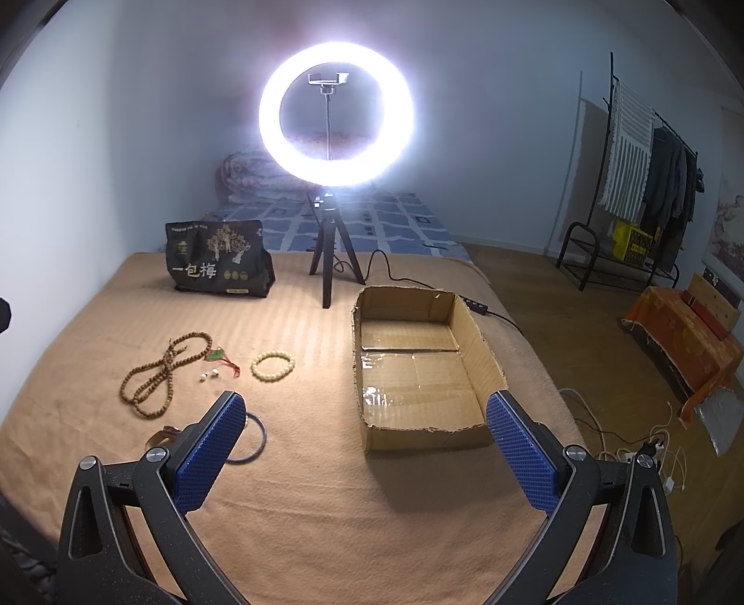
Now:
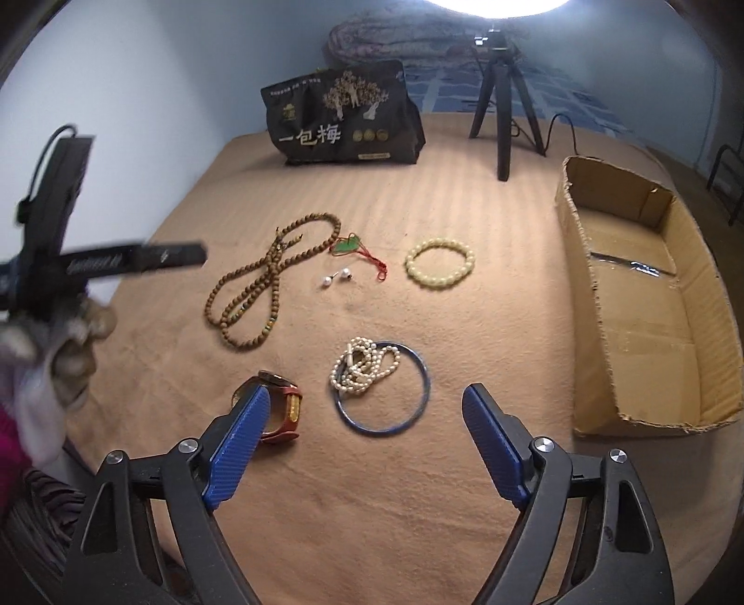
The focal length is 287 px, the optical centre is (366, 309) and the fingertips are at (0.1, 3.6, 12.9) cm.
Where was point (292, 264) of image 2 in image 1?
[180, 365]
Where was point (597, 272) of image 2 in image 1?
[381, 361]
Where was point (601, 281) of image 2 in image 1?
[383, 366]
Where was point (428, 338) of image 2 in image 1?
[263, 408]
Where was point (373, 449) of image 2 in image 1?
[235, 471]
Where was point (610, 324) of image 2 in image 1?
[389, 391]
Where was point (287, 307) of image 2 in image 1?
[178, 393]
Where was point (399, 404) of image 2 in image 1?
[248, 445]
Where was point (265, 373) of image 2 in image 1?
[167, 428]
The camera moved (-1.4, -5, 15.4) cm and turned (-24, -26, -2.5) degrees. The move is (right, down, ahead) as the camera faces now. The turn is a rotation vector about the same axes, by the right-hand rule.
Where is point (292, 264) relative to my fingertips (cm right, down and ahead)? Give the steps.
Match in image 1: (180, 365)
Lens distortion: too large to triangulate
Estimated depth ≈ 29.5 cm
Right of the camera ≈ -7.8 cm
Down from the camera ≈ -4.8 cm
From the fingertips = (right, down, depth) − fingertips = (-7.8, -4.8, 29.5) − (0.1, 3.6, 12.9) = (-7.9, -8.4, 16.6) cm
Would the fingertips close on that exact spot? no
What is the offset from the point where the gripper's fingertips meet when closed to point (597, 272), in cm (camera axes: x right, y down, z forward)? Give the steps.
Match in image 1: (381, 361)
Lens distortion: too large to triangulate
Estimated depth ≈ 19.9 cm
Right of the camera ≈ 21.4 cm
Down from the camera ≈ -3.4 cm
From the fingertips = (right, down, depth) − fingertips = (21.4, -3.4, 19.9) − (0.1, 3.6, 12.9) = (21.3, -7.0, 7.0) cm
Would the fingertips close on that exact spot? no
